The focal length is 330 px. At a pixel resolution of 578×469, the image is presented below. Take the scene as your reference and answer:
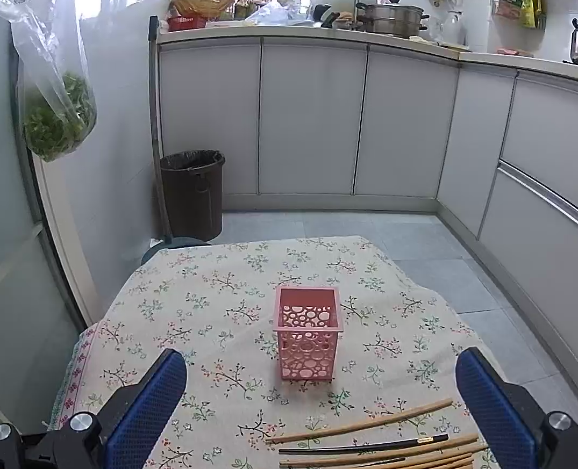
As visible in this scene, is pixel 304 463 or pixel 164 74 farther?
pixel 164 74

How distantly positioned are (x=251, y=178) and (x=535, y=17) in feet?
5.442

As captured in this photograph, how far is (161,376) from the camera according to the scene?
3.67 inches

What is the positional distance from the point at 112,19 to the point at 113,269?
721 mm

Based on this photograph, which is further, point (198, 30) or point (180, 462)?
point (198, 30)

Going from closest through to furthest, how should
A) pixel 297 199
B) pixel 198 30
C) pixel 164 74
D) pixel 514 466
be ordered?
pixel 514 466
pixel 198 30
pixel 164 74
pixel 297 199

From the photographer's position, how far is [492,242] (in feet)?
3.310

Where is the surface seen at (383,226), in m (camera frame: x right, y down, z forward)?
(0.401, -0.037, 1.374)

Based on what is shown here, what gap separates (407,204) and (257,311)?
3.797 feet

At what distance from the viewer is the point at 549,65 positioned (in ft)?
2.031

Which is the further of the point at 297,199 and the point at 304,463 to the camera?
the point at 297,199

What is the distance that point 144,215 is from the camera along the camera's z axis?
1.113 meters

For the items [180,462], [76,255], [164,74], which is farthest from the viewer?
[164,74]

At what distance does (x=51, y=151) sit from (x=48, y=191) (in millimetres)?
153

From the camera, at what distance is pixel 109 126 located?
80.9 centimetres

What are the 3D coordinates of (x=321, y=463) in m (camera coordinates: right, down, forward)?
(0.030, 0.246, 0.294)

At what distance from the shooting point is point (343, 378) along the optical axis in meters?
0.404

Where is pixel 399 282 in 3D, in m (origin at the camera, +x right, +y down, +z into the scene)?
(0.205, 0.088, 0.587)

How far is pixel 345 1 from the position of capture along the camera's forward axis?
4.215 feet

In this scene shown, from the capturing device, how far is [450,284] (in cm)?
101.3

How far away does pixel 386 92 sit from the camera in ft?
3.963

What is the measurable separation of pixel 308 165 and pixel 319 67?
0.406 meters

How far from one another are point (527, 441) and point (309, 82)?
1.300 m
